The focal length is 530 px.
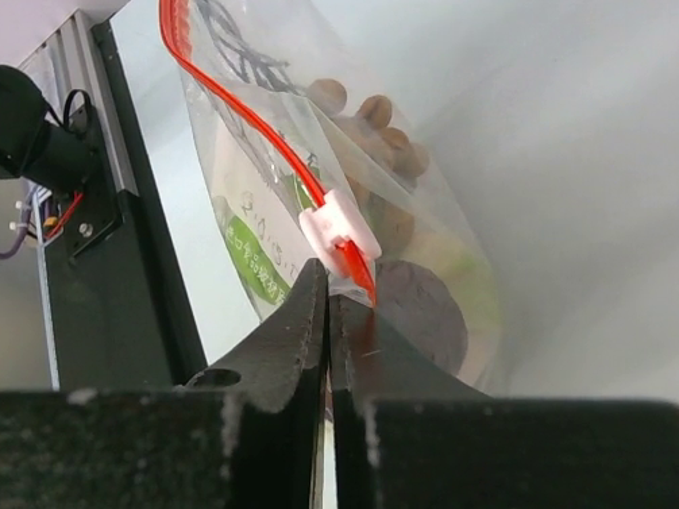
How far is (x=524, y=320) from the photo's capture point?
1.073 ft

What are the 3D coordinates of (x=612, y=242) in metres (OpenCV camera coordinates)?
(0.162, -0.008, 0.317)

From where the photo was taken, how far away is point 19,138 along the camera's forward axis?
47.2cm

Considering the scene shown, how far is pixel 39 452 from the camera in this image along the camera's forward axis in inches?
1.55

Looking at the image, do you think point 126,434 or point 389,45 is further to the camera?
point 389,45

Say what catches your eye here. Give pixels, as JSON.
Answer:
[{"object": "white slider", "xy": [334, 222]}]

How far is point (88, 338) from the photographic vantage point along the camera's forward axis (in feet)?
1.565

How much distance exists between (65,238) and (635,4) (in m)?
0.541

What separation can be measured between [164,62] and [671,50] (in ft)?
1.732

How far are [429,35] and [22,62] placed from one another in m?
0.606

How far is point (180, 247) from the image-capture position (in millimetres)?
492

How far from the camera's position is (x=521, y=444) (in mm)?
40

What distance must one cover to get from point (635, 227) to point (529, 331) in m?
0.086

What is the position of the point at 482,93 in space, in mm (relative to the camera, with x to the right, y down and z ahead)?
(104, -119, 390)

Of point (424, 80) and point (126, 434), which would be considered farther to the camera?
point (424, 80)

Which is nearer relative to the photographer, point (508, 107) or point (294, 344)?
point (294, 344)

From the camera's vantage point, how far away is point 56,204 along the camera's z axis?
56.2 centimetres

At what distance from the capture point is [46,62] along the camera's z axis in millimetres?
705
